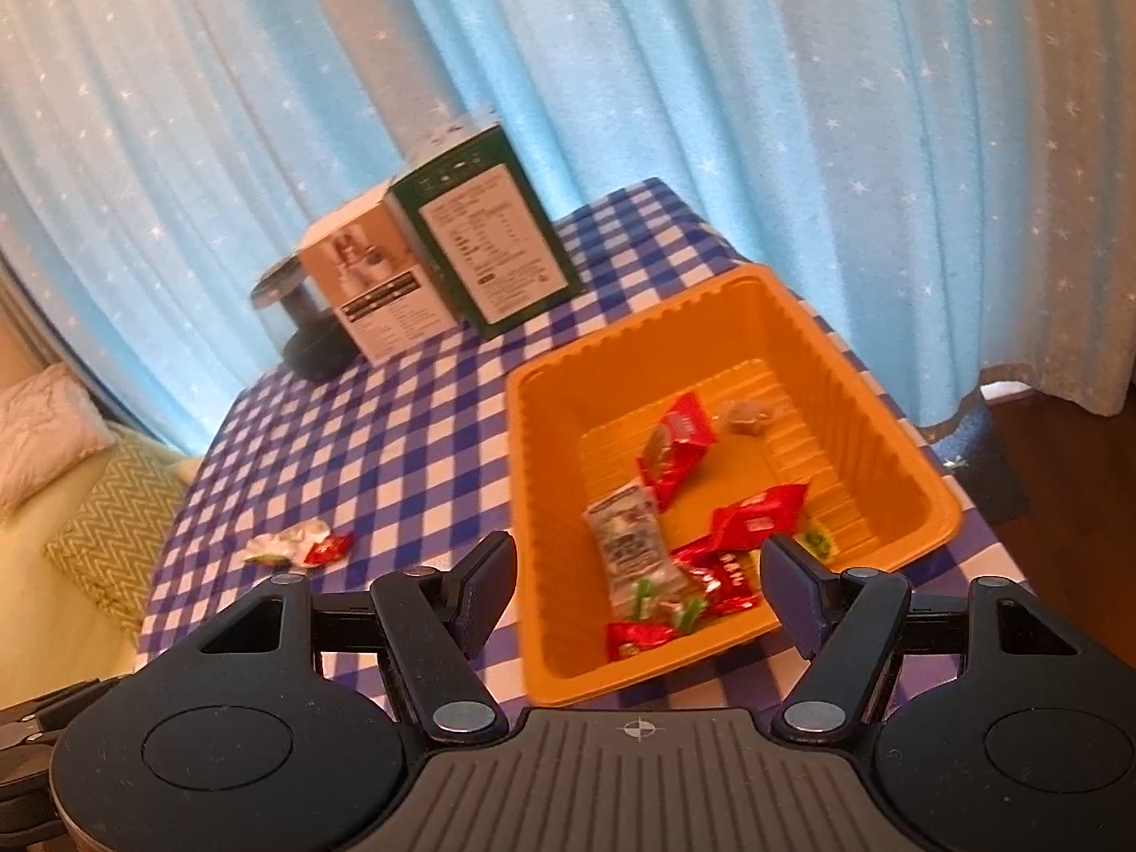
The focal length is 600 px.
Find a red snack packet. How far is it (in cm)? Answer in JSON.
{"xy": [682, 438], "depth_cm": 36.9}
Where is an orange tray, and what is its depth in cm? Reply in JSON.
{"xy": [735, 336], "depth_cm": 45.0}
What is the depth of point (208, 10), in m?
0.61
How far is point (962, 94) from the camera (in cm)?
73.3
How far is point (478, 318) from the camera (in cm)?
62.0
